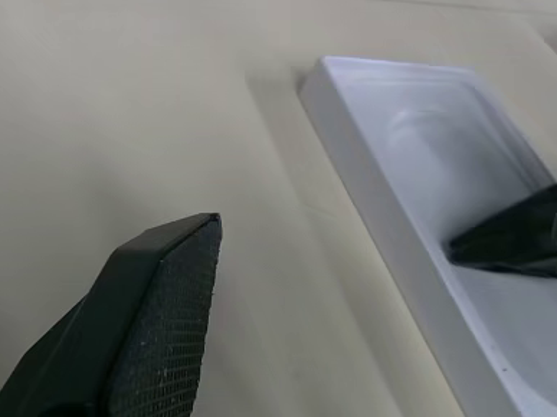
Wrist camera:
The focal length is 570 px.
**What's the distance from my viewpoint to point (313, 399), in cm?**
15.8 cm.

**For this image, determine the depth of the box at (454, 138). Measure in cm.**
25.5 cm.

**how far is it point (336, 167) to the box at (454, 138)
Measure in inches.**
2.8 in.

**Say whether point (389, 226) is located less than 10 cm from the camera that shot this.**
No.

